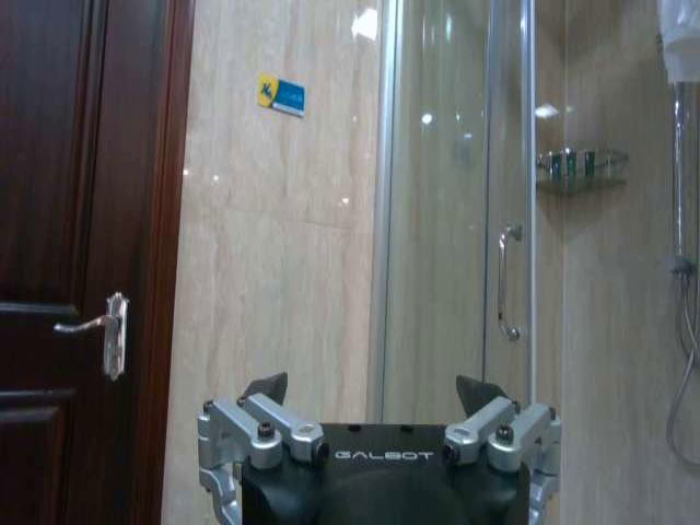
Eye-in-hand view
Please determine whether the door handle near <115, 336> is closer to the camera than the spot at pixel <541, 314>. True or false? True.
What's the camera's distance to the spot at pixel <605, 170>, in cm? 125.9cm.
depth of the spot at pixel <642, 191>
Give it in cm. 117.6cm.
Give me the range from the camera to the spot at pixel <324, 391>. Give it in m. 0.932m.
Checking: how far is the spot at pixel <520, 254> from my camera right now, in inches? 25.0in.
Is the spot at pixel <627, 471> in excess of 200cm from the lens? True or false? False.
